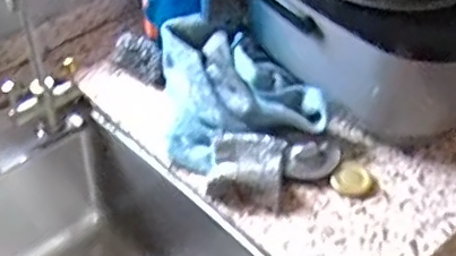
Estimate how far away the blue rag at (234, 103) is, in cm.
86.0
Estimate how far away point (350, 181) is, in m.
0.80
